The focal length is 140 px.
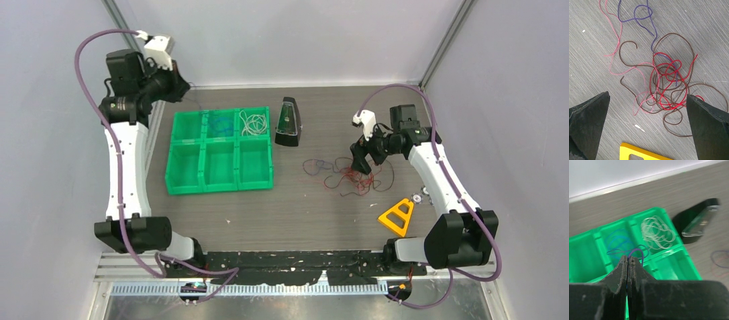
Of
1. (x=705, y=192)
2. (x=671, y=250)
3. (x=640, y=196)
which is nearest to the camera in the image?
(x=671, y=250)

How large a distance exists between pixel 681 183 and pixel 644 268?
42.2cm

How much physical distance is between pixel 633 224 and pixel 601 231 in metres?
0.116

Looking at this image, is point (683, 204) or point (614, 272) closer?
point (614, 272)

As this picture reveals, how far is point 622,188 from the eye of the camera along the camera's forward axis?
596mm

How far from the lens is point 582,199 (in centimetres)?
55.1

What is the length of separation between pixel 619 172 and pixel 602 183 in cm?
8.1

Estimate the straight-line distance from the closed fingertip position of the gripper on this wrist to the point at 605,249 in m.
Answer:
0.305

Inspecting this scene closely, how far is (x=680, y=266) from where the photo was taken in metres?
0.529

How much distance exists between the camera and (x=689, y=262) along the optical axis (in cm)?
46.8

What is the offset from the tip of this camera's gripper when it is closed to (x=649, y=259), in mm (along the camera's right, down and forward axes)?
(22, 41, 298)

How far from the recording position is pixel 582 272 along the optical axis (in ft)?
1.539

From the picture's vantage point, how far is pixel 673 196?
2.051 feet

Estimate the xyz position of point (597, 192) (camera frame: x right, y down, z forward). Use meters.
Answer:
(-0.212, -0.195, 0.570)

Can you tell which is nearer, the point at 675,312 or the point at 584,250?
the point at 675,312

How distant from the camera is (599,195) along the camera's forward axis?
0.566 m

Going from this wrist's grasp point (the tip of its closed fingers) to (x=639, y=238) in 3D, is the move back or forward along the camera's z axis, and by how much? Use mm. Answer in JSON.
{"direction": "forward", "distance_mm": 312}

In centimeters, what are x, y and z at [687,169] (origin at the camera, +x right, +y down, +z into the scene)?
(17.7, -32.6, 68.4)

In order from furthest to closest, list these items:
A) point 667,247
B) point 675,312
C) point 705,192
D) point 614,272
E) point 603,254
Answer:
point 705,192 → point 667,247 → point 603,254 → point 614,272 → point 675,312

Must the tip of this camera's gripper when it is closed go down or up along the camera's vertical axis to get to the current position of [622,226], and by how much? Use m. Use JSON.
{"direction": "up", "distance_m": 0.069}

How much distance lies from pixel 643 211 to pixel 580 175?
0.257 m

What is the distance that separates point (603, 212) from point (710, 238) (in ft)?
1.420

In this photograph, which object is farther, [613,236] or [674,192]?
[674,192]

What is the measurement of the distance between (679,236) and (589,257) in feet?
1.083

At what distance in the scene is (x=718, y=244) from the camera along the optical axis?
1.942ft

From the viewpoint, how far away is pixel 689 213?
0.475 m

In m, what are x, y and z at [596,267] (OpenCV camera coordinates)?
(-0.181, 0.094, 0.482)
